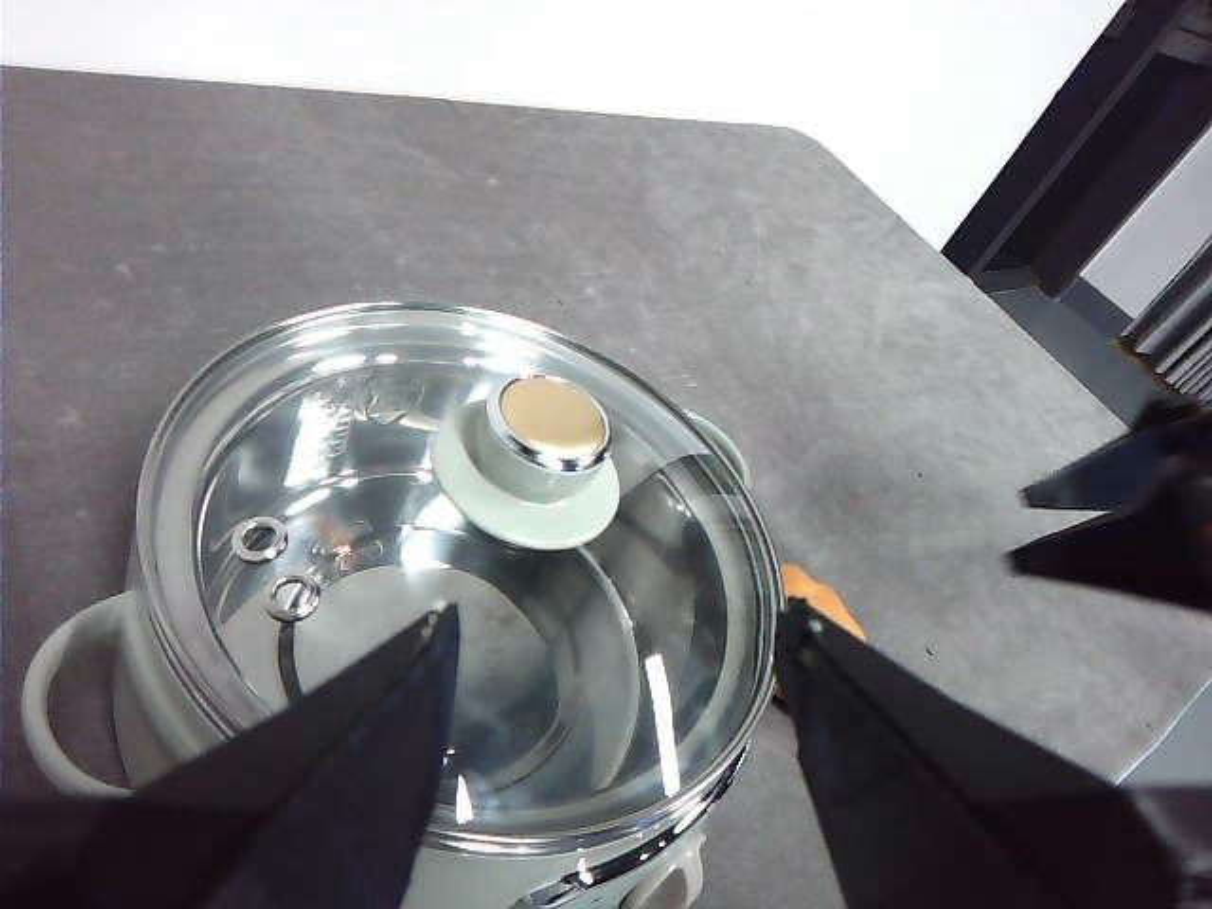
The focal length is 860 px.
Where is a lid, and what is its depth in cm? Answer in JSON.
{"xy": [599, 591], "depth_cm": 43.2}
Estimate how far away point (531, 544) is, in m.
0.282
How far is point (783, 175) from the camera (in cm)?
104.0
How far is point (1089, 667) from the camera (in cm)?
63.2
